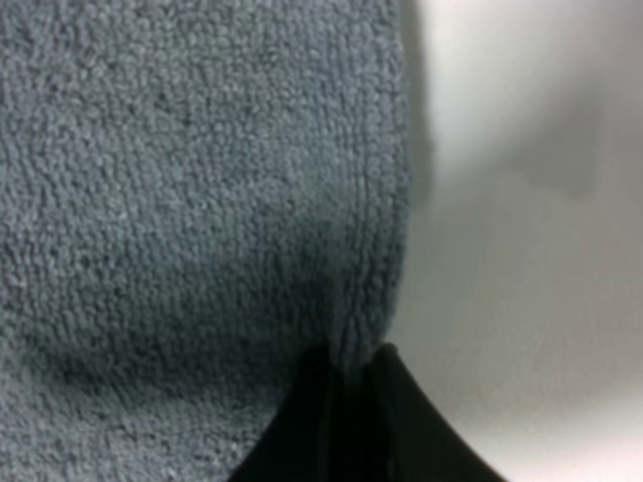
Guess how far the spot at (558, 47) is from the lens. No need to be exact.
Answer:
0.10m
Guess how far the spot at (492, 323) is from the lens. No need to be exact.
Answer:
0.12m
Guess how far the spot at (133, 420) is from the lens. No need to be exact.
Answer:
0.11m
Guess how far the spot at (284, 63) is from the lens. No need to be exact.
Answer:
0.10m
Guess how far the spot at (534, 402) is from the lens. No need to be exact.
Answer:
0.12m
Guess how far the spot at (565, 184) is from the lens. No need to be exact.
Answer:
0.11m
